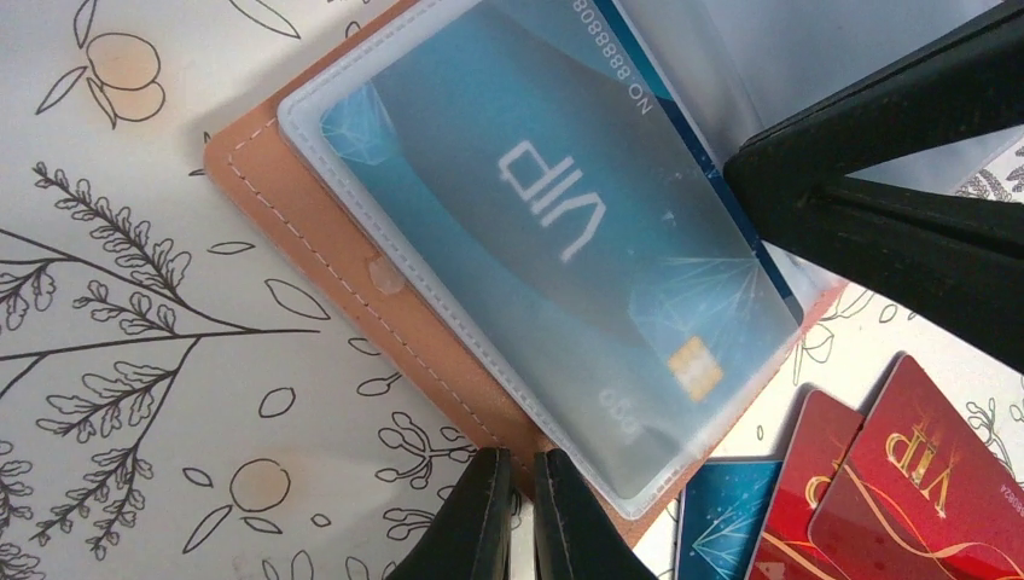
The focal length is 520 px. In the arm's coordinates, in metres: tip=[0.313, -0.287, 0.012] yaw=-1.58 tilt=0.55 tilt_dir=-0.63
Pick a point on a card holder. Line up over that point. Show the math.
Card holder: at (257, 169)
Where the gripper would land: (524, 477)
Offset right in the image ≈ -0.043 m
Offset up in the image ≈ 0.054 m
Image right, in the arm's axes = (cos(yaw), sin(yaw)) = (cos(-1.58), sin(-1.58)) = (-0.009, -1.000)
Image up, in the arm's axes = (-sin(yaw), cos(yaw)) = (1.000, -0.009)
Move = offset right × image right + offset up × image up = -0.043 × (-0.009, -1.000) + 0.054 × (1.000, -0.009) = (0.054, 0.043) m
New position = tip + move = (0.313, -0.287) + (0.054, 0.043) = (0.367, -0.244) m
Distance to move = √(0.054² + 0.043²) = 0.069 m
Lined up to begin with (within 0.02 m)? 0.069 ≥ 0.02, so no
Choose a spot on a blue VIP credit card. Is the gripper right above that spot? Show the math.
Blue VIP credit card: at (506, 144)
Where the gripper would land: (524, 477)
Offset right in the image ≈ -0.006 m
Offset up in the image ≈ 0.059 m
Image right, in the arm's axes = (cos(yaw), sin(yaw)) = (cos(-1.58), sin(-1.58)) = (-0.009, -1.000)
Image up, in the arm's axes = (-sin(yaw), cos(yaw)) = (1.000, -0.009)
Move = offset right × image right + offset up × image up = -0.006 × (-0.009, -1.000) + 0.059 × (1.000, -0.009) = (0.059, 0.005) m
New position = tip + move = (0.313, -0.287) + (0.059, 0.005) = (0.372, -0.282) m
Distance to move = √(0.059² + 0.005²) = 0.059 m
Lined up (within 0.02 m)? 0.059 ≥ 0.02, so no
